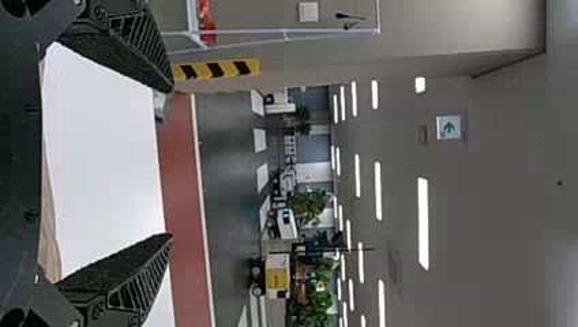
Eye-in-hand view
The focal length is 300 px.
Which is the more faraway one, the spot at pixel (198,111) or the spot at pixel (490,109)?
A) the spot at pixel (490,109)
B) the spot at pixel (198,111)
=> B)
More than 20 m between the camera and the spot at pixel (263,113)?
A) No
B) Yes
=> A)
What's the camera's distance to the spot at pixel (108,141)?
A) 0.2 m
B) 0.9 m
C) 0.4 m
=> C)
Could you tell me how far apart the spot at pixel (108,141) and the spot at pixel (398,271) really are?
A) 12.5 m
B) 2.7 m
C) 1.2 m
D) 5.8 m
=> D)
